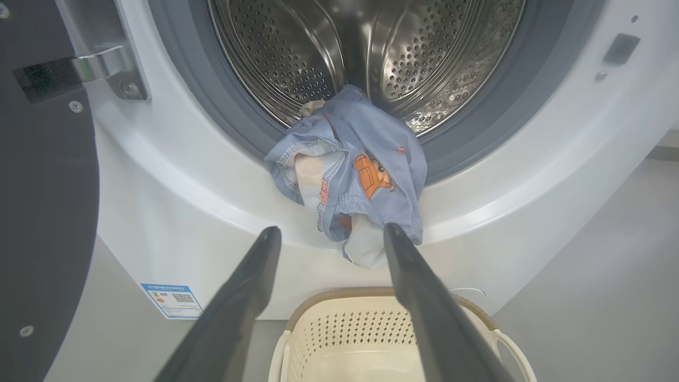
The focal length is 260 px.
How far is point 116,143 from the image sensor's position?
0.218 metres

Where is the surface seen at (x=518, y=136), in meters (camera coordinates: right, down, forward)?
(0.179, -0.068, 0.250)

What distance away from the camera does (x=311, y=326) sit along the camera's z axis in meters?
0.381

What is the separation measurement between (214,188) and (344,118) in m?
0.163

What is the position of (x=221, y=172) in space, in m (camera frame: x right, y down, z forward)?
(-0.120, -0.033, 0.264)

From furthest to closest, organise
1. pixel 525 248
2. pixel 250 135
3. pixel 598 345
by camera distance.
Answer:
pixel 598 345, pixel 525 248, pixel 250 135

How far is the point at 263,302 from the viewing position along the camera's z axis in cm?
8.4

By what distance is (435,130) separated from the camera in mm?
319

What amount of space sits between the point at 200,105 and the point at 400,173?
0.192 metres

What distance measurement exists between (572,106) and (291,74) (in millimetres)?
484

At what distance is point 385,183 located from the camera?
0.254 m

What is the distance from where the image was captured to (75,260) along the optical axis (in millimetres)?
180

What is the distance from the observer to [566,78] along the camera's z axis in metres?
0.215

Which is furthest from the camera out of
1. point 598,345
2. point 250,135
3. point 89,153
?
point 598,345

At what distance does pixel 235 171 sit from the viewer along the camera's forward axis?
26.4cm

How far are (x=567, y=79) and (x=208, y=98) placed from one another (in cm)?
31.1

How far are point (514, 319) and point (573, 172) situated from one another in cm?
38.5

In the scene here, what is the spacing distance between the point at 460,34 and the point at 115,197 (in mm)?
616

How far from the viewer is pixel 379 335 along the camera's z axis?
43.5 centimetres

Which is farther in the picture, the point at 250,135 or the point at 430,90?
the point at 430,90

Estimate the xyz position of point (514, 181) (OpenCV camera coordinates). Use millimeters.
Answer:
(197, -26, 282)

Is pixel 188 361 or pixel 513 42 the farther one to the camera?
pixel 513 42
